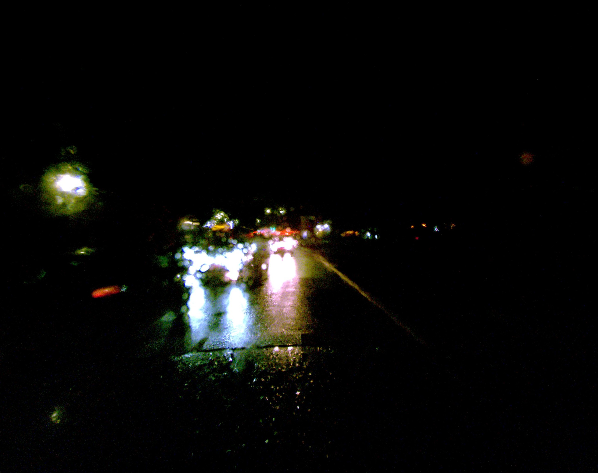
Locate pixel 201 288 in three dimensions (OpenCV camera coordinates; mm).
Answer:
(-3712, 1859, 7873)

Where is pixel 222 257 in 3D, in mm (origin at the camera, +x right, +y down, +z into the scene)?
(-3117, 725, 8374)

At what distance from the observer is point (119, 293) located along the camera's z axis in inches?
106

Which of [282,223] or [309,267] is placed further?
[282,223]

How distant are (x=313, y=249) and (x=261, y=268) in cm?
1095

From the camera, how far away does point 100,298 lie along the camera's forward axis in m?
2.66

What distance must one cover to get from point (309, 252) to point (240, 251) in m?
11.3

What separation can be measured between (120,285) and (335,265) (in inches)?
356

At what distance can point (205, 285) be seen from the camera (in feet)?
25.8

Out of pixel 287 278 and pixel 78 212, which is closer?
pixel 287 278

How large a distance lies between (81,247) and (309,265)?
1253cm

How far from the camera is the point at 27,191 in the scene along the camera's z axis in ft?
30.4

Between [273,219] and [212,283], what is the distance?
70820 millimetres

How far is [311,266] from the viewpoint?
37.7 feet

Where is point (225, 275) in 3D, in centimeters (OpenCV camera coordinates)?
(-290, 143, 818)

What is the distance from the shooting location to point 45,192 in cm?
990

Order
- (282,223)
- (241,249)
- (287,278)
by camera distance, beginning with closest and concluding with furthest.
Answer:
(287,278), (241,249), (282,223)

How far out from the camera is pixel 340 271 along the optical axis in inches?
353

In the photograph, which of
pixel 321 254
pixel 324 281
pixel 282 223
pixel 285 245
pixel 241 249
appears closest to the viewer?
pixel 324 281

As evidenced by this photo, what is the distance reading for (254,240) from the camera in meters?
34.3

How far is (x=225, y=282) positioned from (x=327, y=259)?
659 centimetres

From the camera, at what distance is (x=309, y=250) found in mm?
21814

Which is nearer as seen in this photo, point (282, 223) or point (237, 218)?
point (282, 223)
